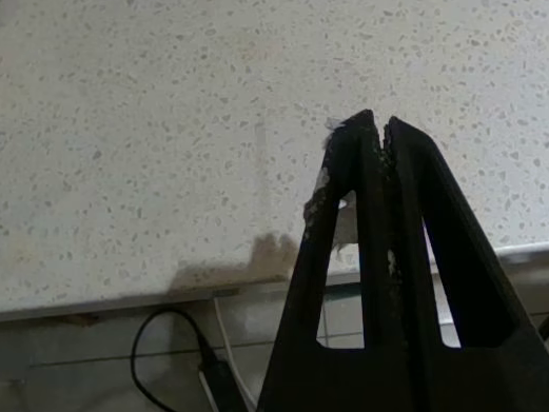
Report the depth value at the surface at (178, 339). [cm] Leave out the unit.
126.6
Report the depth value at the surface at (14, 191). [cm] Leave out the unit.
37.1
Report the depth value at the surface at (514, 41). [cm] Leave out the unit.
34.0
